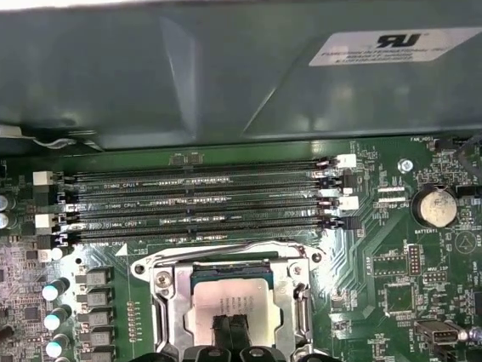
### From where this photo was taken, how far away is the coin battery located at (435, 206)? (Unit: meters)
The coin battery located at (435, 206) sits about 0.179 m away.

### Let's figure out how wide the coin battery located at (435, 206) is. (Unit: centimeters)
About 2.4 cm.

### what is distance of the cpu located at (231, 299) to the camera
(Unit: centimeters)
Maybe 17.3 cm.

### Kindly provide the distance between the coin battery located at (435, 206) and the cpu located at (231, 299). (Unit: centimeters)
Looks like 12.0 cm.

